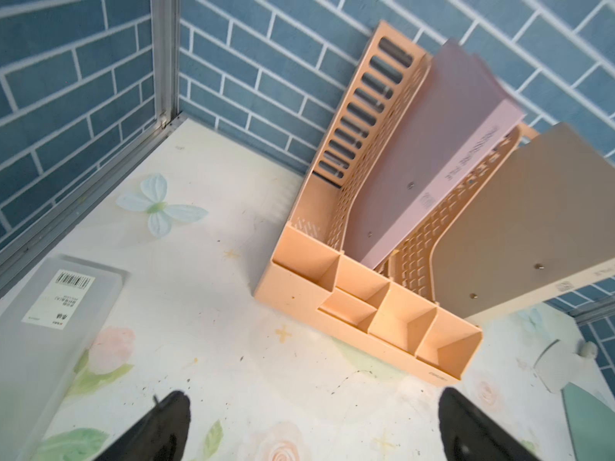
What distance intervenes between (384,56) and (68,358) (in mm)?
534

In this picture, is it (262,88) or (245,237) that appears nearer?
(245,237)

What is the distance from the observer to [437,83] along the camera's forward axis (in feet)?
1.083

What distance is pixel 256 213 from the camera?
18.16 inches

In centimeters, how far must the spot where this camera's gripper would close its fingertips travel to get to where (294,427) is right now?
25.7

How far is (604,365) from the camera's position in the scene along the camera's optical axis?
0.636 meters

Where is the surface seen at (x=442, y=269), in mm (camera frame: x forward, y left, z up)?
(448, -238, -65)

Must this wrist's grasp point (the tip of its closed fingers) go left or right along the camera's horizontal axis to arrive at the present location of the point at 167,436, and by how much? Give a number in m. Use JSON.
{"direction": "left", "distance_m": 0.043}

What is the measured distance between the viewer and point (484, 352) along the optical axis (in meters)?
0.479

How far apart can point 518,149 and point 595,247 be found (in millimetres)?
201

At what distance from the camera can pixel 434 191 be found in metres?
0.271

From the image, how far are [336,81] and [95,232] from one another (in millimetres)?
440

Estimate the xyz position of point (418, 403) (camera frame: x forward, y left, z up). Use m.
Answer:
(0.363, -0.163, -0.239)

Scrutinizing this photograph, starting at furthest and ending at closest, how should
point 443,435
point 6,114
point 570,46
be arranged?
point 570,46 > point 6,114 > point 443,435

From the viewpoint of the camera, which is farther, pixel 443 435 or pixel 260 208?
pixel 260 208

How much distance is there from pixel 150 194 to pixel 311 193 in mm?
289

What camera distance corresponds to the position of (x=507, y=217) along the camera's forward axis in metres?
0.387

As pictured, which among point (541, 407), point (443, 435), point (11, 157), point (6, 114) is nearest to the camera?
point (443, 435)

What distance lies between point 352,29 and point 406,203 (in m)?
0.304

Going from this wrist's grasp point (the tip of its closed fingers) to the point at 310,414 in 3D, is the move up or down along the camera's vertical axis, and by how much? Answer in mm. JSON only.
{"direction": "down", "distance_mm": 155}

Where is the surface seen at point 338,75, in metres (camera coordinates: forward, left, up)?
(0.481, -0.055, 0.259)

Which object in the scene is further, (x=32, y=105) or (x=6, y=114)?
(x=32, y=105)

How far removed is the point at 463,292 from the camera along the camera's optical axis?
1.296ft

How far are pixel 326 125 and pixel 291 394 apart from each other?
0.460 m

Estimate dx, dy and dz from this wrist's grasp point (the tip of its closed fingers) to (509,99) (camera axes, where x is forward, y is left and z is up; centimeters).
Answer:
(12.0, -16.1, 15.5)

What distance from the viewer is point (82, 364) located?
10.14 inches

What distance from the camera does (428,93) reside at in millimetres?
345
